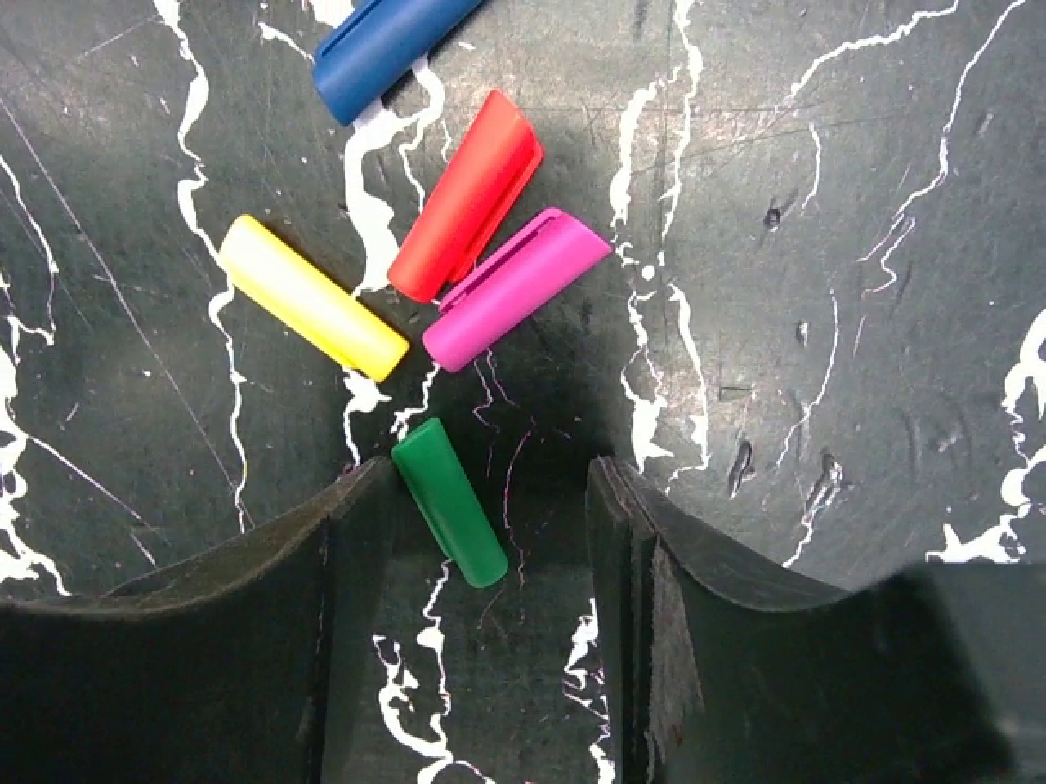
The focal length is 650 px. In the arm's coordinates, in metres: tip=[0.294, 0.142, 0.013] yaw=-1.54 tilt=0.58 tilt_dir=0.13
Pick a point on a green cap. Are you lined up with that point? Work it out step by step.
Green cap: at (427, 461)
Where the gripper would land: (490, 466)
Gap right in the picture ≈ -0.013 m
Gap up in the picture ≈ 0.004 m
Picture right, in the arm's axes = (cos(yaw), sin(yaw)) = (cos(-1.54), sin(-1.54)) = (0.031, -1.000)
Picture up, in the arm's axes = (-sin(yaw), cos(yaw)) = (1.000, 0.031)
Move = gap right * picture right + gap up * picture up = -0.013 * (0.031, -1.000) + 0.004 * (1.000, 0.031) = (0.004, 0.013) m
Target = tip + move = (0.294, 0.142) + (0.004, 0.013) = (0.298, 0.155) m
Length of the move = sqrt(0.004^2 + 0.013^2) = 0.014 m
Lined up (within 0.02 m)? 0.014 < 0.02, so yes
